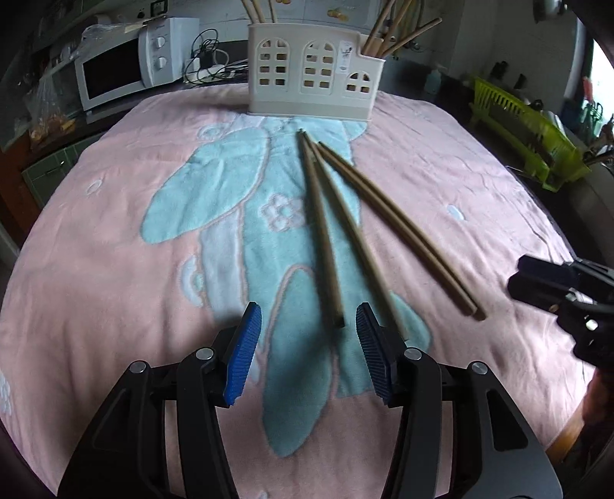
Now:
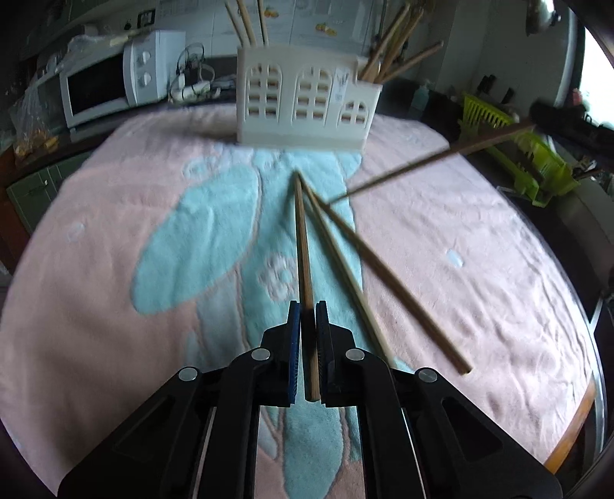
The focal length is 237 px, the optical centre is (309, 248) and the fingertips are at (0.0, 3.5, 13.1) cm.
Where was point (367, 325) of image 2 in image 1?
[361, 256]
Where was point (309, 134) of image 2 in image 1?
[316, 102]
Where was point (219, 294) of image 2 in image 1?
[222, 224]
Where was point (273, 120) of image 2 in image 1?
[282, 89]
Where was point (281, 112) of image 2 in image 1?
[289, 82]
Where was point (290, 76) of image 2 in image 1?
[297, 50]
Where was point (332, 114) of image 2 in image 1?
[338, 83]
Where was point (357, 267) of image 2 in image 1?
[355, 207]
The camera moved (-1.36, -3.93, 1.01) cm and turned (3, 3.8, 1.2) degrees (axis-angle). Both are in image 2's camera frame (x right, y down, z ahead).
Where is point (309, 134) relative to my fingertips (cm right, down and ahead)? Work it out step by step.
Match in image 1: (316, 102)
Lens distortion: too large to triangulate
Estimated depth ≈ 29.5 cm
Right of the camera ≈ -0.1 cm
Down from the camera ≈ -15.3 cm
Offset = (right, down, depth) - fingertips = (-0.1, -15.3, 29.5) - (0.0, 3.5, 13.1) = (-0.1, -18.8, 16.4) cm
Between the fingers? no
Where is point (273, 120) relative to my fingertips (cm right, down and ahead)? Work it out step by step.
Match in image 1: (282, 89)
Lens distortion: too large to triangulate
Estimated depth ≈ 27.4 cm
Right of the camera ≈ -4.7 cm
Down from the camera ≈ -16.5 cm
Offset = (right, down, depth) - fingertips = (-4.7, -16.5, 27.4) - (0.0, 3.5, 13.1) = (-4.7, -20.0, 14.3) cm
Between the fingers? no
